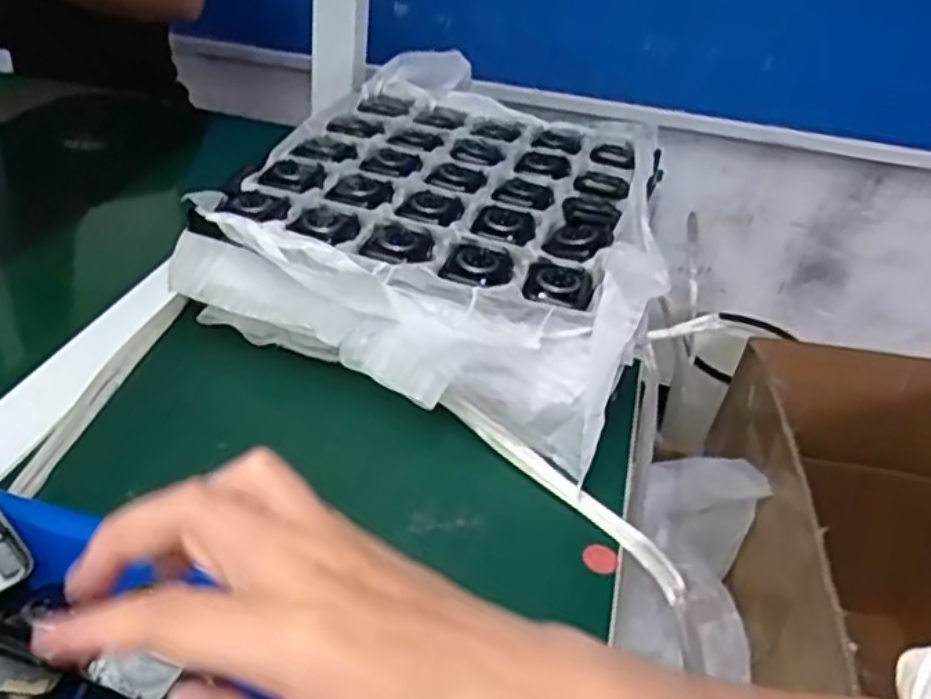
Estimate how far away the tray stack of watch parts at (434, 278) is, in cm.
56.5
